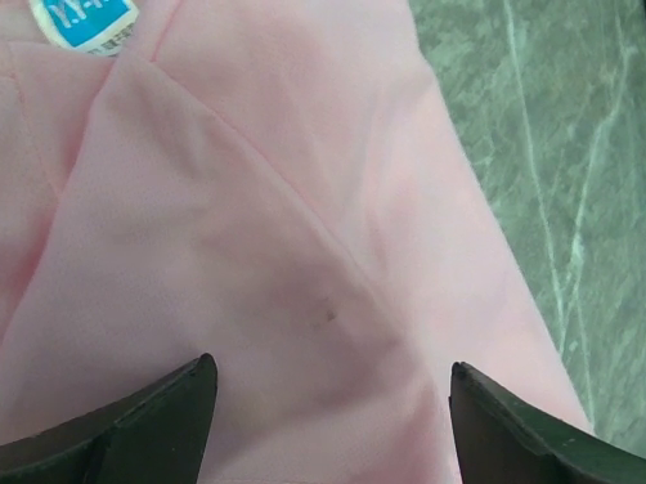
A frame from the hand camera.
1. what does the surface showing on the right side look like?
green marble with pale veins
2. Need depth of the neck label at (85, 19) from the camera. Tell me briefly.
It's 129 millimetres away.
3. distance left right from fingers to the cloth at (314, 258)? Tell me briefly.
Roughly 6 millimetres left for the cloth at (314, 258).
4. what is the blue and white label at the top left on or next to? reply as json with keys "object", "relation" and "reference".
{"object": "blue and white label", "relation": "next to", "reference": "pink fabric"}
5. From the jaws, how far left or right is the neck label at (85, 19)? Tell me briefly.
Around 64 millimetres left.
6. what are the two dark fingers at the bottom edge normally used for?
gripping and picking things up
